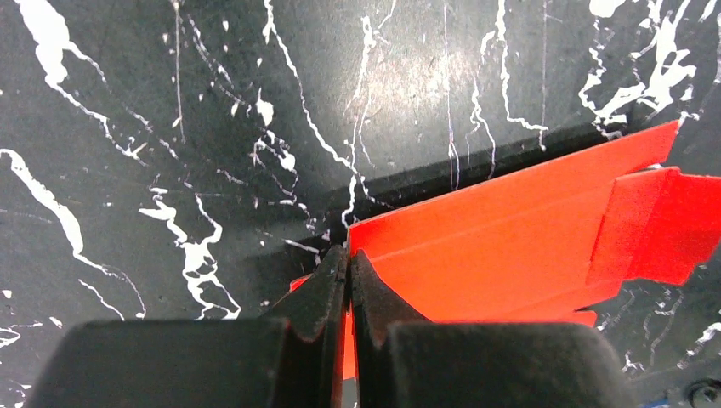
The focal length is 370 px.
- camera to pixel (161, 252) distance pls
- 16.2 centimeters.
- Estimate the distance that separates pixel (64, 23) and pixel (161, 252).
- 9.2 centimeters.
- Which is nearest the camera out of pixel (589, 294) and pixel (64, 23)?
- Pixel (64, 23).
